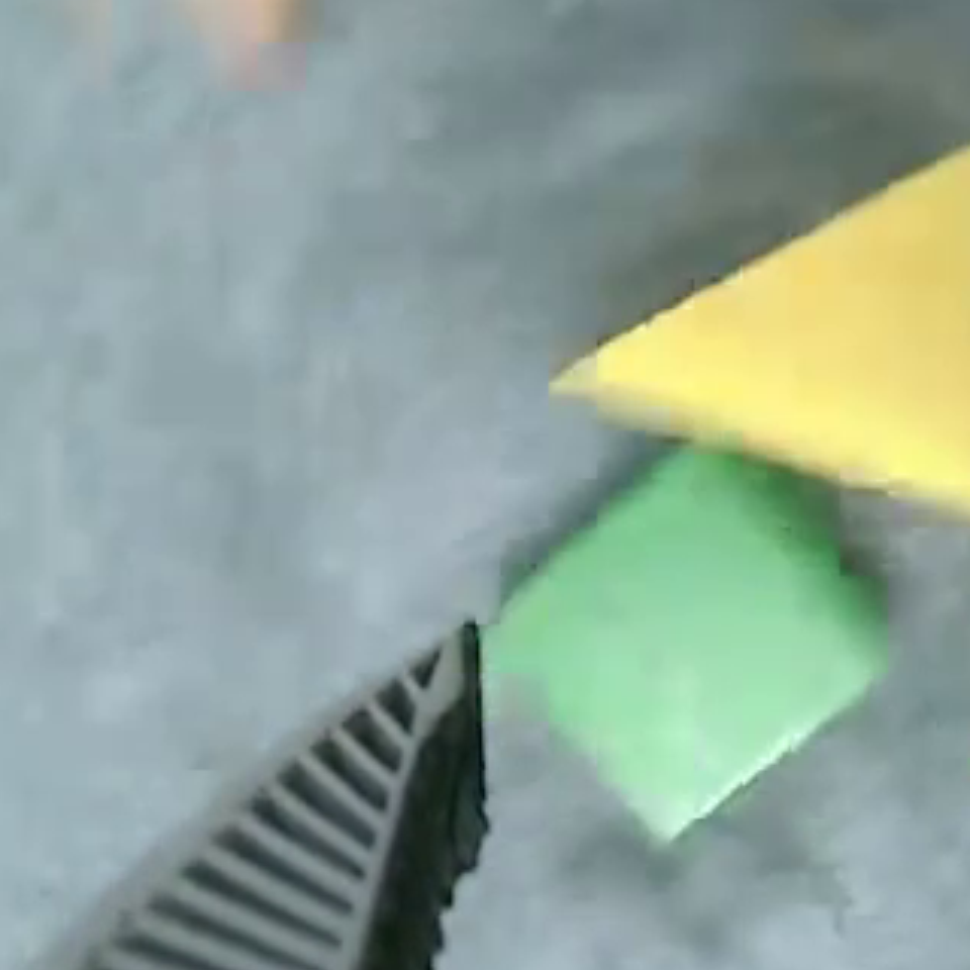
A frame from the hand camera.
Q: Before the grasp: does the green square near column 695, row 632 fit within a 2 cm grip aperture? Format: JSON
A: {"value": false}
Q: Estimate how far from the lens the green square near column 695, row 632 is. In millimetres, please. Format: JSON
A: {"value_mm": 153}
